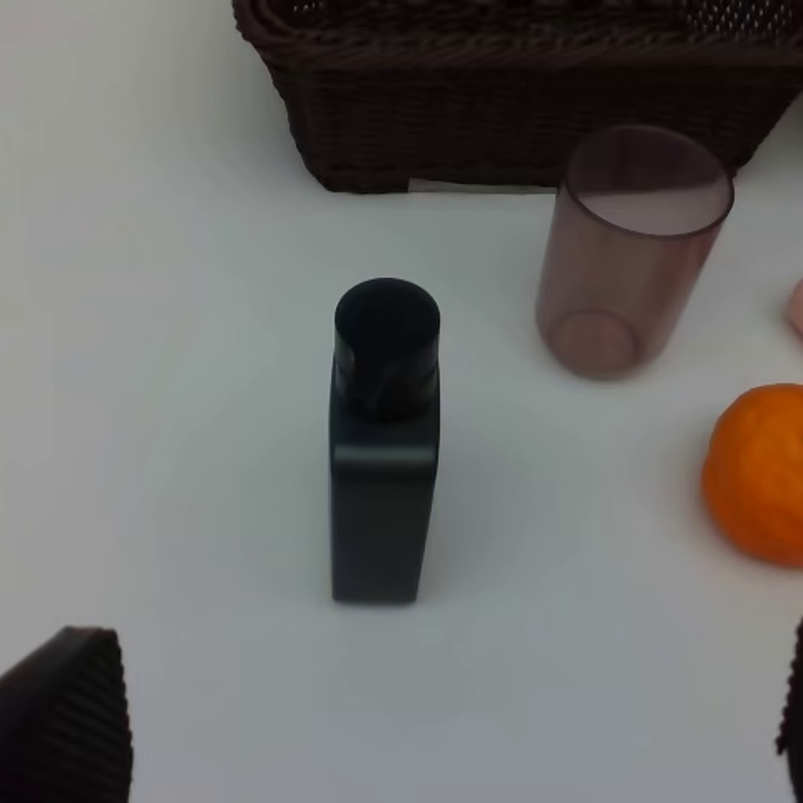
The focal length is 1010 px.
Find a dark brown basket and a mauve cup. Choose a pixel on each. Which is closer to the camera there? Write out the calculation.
Dark brown basket: at (537, 84), depth ≈ 46.8 cm
Mauve cup: at (628, 251), depth ≈ 38.8 cm
Depths: 38.8 < 46.8
Closer to the camera: mauve cup
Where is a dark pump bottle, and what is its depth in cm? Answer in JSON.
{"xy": [385, 452], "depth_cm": 29.6}
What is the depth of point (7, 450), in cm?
42.5
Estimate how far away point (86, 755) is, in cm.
10.8
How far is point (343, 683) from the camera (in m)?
0.38
